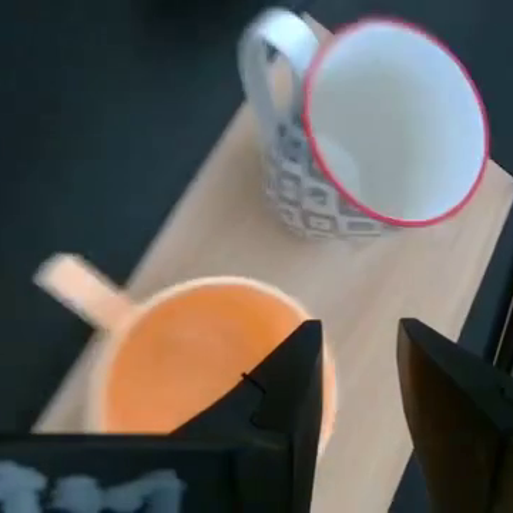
[request] Is the gripper pointing at the handle at (278,30) tightly enough, meaning within 4.4 cm?
[reply] no
[request] What advance is still needed to bring the fingertips level with the handle at (278,30)? Reply in plain English.
[reply] Around 9.1 cm forward.
